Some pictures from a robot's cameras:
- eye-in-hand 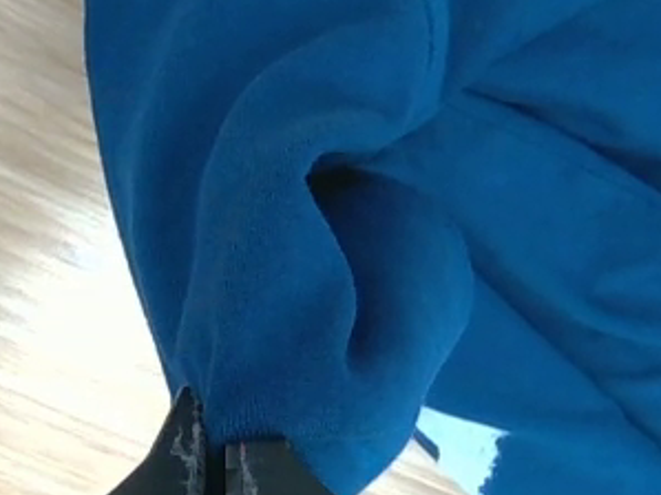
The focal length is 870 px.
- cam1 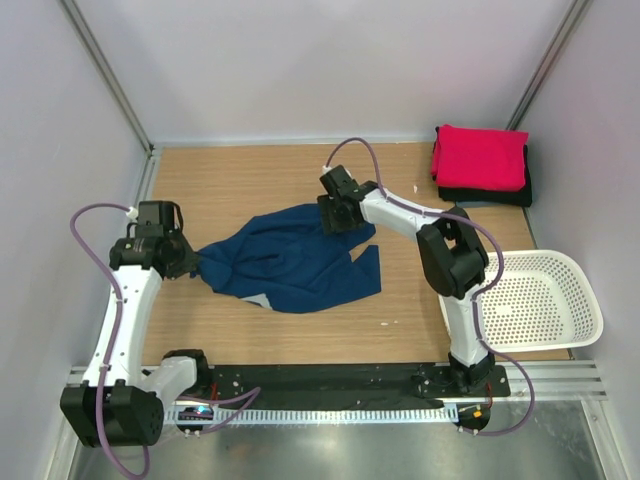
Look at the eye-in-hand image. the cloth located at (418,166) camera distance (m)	0.28
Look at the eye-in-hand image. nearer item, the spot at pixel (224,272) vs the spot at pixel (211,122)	spot at pixel (224,272)
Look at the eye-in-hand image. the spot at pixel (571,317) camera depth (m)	0.31
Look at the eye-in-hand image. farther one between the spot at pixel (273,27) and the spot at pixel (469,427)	spot at pixel (469,427)
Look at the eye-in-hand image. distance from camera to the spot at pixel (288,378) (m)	0.14
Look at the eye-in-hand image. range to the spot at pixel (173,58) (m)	0.20
